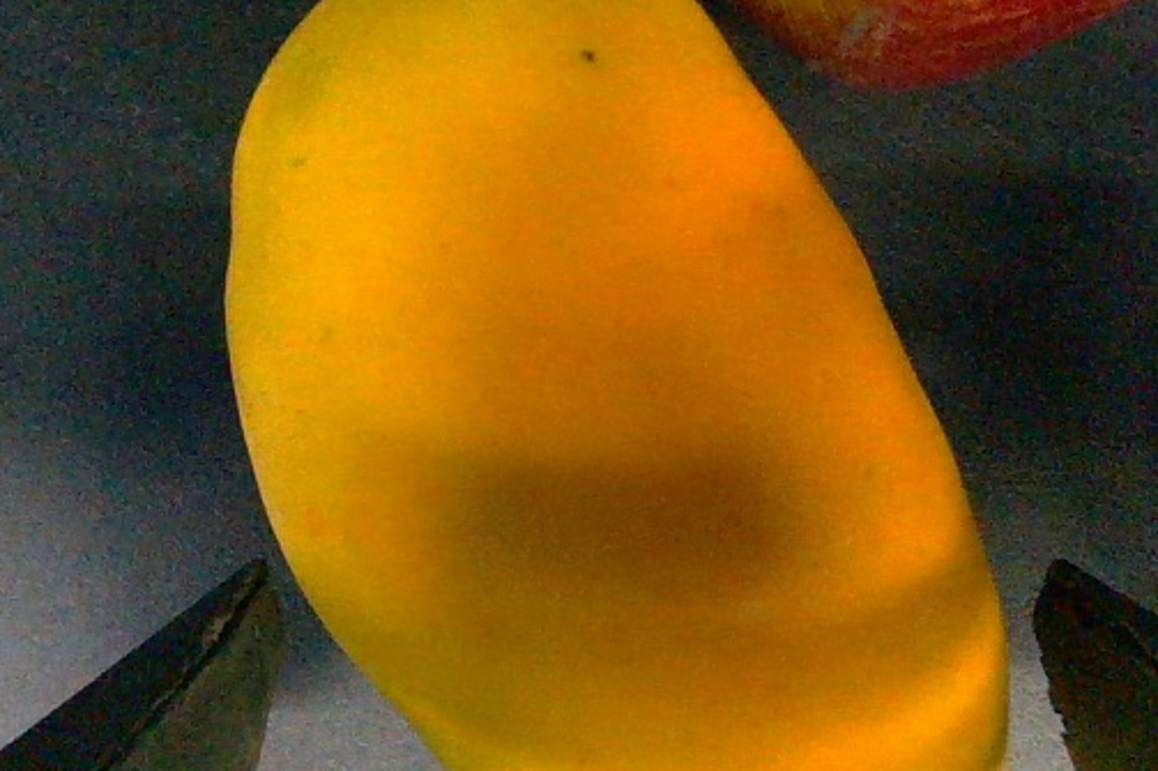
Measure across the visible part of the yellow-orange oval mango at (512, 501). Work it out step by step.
Actual size ≈ 5.7 cm
Opposite edges: (308, 595), (892, 329)
Size in pixels = √((892 - 308)² + (595 - 329)²) = 642 px
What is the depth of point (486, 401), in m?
0.072
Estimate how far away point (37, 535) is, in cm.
12.2
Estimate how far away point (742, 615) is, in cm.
7.2
